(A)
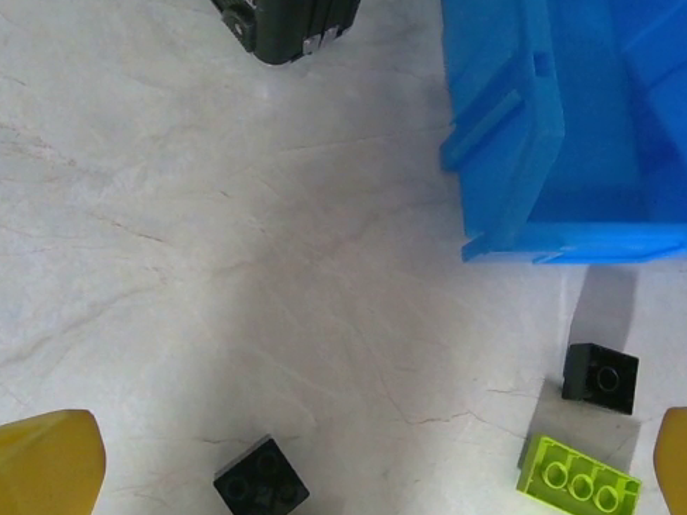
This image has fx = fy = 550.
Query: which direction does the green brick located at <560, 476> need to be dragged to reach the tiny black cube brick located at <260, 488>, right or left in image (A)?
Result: left
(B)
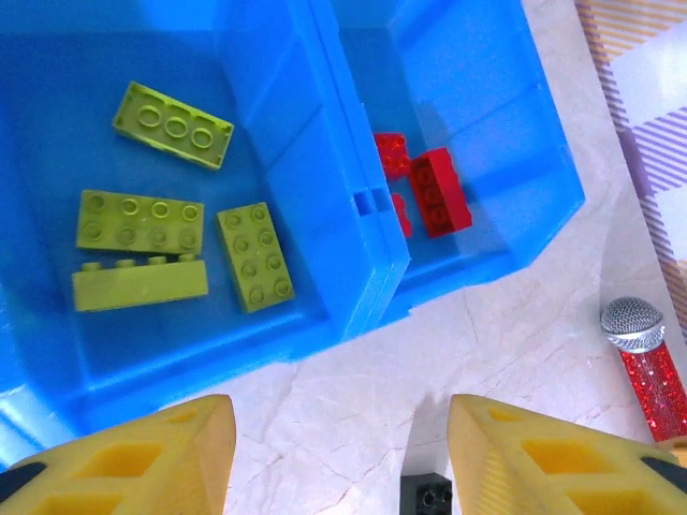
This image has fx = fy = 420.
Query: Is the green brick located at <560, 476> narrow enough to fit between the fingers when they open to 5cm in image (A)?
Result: Yes
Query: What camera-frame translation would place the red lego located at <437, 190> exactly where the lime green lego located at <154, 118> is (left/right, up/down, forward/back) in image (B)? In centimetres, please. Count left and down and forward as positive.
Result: 18.7, -3.3, -6.7
